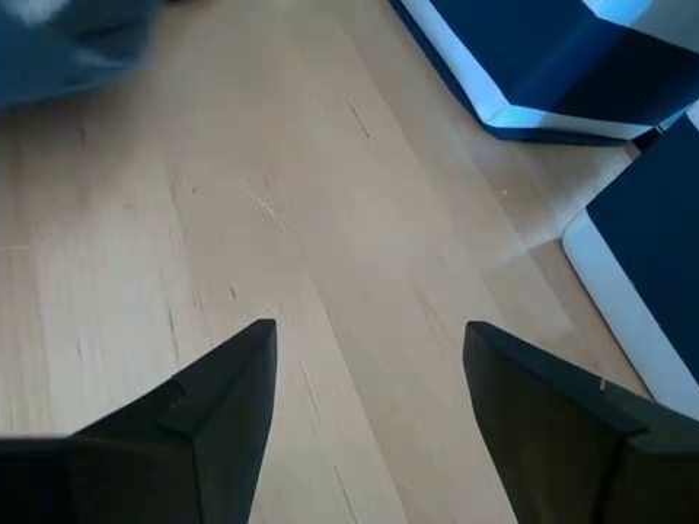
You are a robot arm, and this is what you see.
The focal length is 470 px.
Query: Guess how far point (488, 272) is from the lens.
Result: 24.8 centimetres
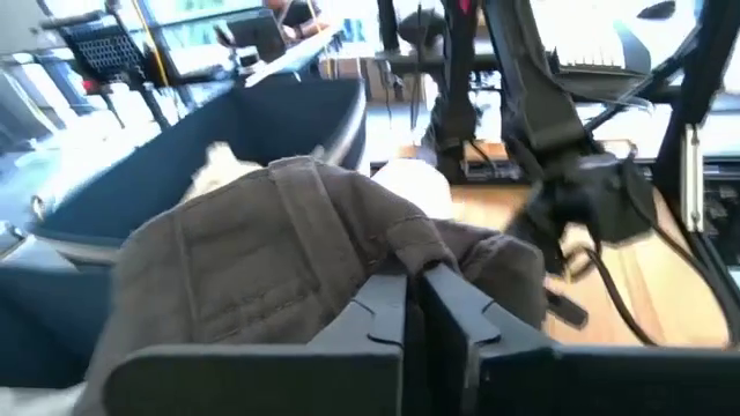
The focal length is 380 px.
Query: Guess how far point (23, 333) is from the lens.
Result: 36.3 centimetres
